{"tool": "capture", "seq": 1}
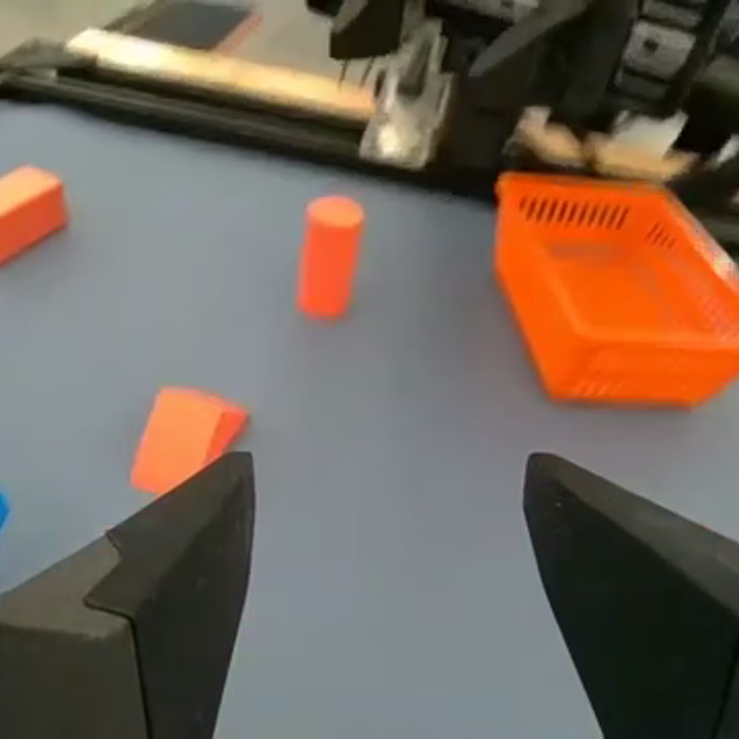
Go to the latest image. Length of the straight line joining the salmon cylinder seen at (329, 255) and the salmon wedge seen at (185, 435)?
12.8 centimeters
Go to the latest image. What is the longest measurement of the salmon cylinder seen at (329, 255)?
6.7 centimeters
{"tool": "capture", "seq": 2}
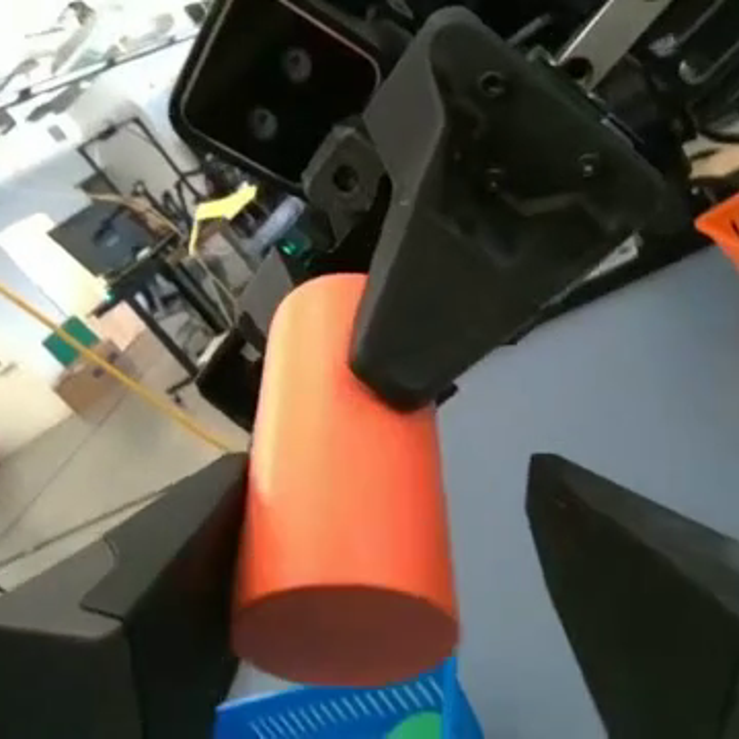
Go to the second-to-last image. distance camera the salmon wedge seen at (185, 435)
28.1 centimeters
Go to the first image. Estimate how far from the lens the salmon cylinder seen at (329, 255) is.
34.9 centimeters
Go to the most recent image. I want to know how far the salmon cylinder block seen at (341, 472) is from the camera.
9.1 centimeters
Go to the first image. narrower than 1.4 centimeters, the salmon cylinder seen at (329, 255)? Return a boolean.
false
